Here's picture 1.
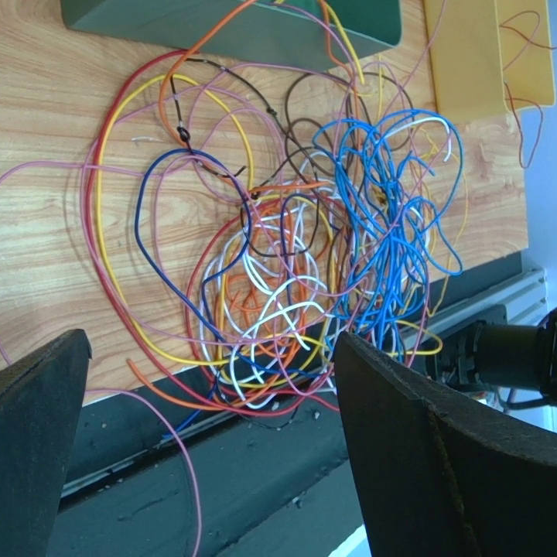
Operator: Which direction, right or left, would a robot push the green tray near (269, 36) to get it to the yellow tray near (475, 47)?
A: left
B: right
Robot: B
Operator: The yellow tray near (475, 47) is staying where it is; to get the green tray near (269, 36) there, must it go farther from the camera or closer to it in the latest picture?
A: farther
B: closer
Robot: A
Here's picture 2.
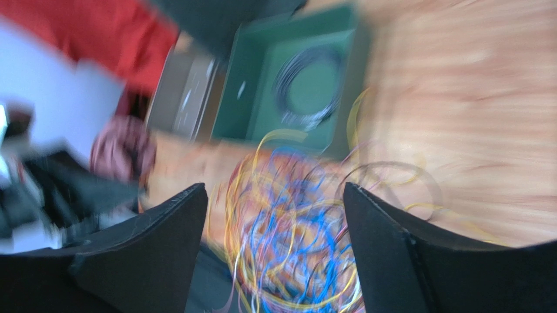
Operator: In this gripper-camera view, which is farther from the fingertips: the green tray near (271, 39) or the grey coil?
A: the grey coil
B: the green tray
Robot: B
